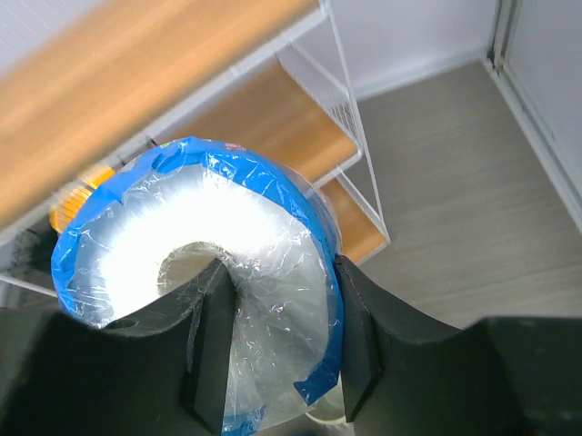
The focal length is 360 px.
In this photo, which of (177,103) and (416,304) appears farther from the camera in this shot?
(416,304)

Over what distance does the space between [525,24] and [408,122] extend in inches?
8.93

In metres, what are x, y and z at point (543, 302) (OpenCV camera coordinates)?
(0.329, 0.111, 0.462)

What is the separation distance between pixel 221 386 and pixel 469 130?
629 mm

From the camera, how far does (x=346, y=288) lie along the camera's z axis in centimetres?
10.3

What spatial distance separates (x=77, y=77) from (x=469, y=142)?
562mm

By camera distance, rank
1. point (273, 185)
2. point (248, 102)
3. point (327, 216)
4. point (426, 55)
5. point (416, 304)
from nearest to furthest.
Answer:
point (273, 185) < point (327, 216) < point (248, 102) < point (416, 304) < point (426, 55)

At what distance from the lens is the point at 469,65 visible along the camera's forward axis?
0.658 meters

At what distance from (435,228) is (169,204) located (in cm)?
50.2

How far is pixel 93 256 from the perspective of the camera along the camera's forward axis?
5.13 inches

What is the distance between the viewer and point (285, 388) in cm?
12.5

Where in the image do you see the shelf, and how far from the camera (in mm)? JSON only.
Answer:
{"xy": [137, 54], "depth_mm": 259}

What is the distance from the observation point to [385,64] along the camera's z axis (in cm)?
69.0

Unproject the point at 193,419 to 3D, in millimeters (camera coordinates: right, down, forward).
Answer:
(-22, 44, 77)

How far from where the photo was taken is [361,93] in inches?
28.13

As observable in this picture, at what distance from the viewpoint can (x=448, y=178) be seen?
1.893ft

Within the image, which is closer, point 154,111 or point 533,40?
point 154,111

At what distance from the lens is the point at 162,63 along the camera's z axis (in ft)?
0.799
